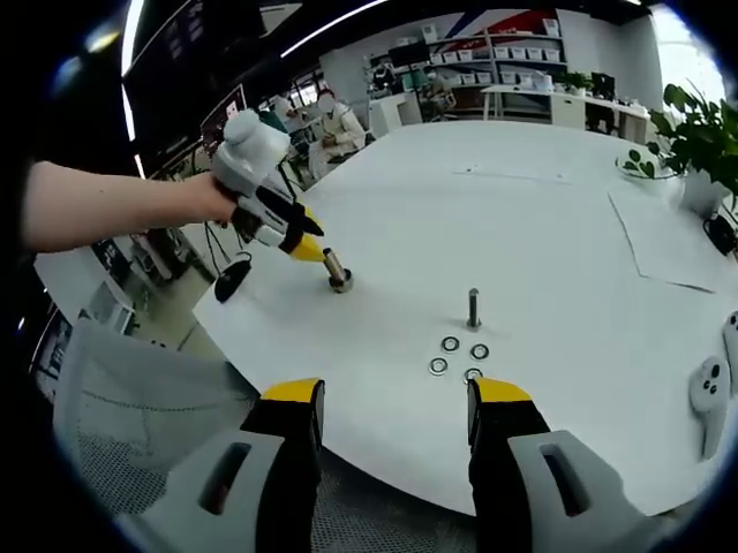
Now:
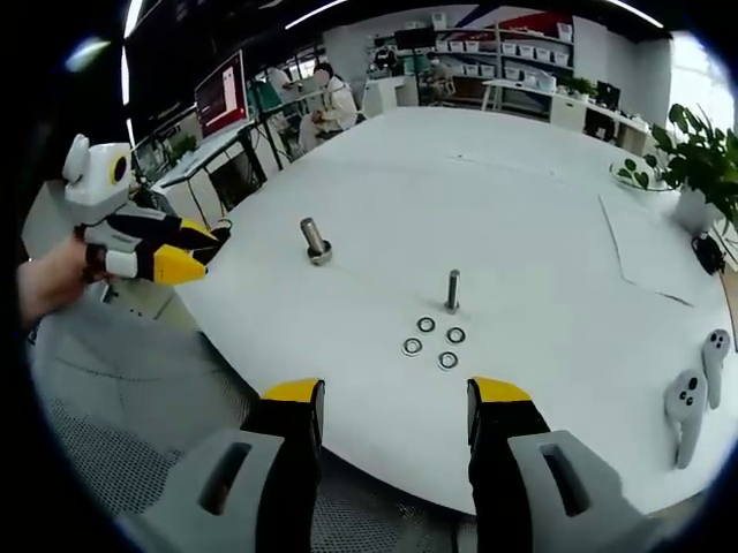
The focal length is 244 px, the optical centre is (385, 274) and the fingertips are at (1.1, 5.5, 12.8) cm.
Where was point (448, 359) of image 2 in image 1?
[474, 375]
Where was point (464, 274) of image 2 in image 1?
[483, 291]
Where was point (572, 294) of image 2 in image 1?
[589, 298]
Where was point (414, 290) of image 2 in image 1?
[436, 311]
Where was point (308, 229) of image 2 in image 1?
[328, 259]
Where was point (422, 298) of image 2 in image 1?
[444, 319]
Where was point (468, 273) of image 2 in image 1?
[487, 289]
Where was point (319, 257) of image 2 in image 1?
[342, 286]
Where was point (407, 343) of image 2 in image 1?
[433, 364]
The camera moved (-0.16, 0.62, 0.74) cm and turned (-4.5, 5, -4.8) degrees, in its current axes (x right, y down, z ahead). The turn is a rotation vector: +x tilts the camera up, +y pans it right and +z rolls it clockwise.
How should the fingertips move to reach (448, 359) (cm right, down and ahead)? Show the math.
Same point in image 1: (474, 375)
Lens distortion: too large to triangulate
Depth: about 22.3 cm
Right of the camera: about 6.2 cm
Down from the camera: about 8.3 cm
Offset = (right, down, depth) - fingertips = (6.2, 8.3, 22.3) - (1.1, 5.5, 12.8) = (5.1, 2.8, 9.5) cm
Between the fingers? no
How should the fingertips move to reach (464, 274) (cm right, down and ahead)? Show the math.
Same point in image 1: (483, 291)
Lens distortion: small
With the camera's turn undone = (483, 291) rotated by (4.5, -5, 4.8) degrees = (458, 279)
Parallax in x = 458 - 464 = -6 px, too small to triangulate
Depth: about 28.6 cm
Right of the camera: about 9.5 cm
Down from the camera: about 0.0 cm
Offset = (right, down, depth) - fingertips = (9.5, 0.0, 28.6) - (1.1, 5.5, 12.8) = (8.4, -5.5, 15.8) cm
Between the fingers? no
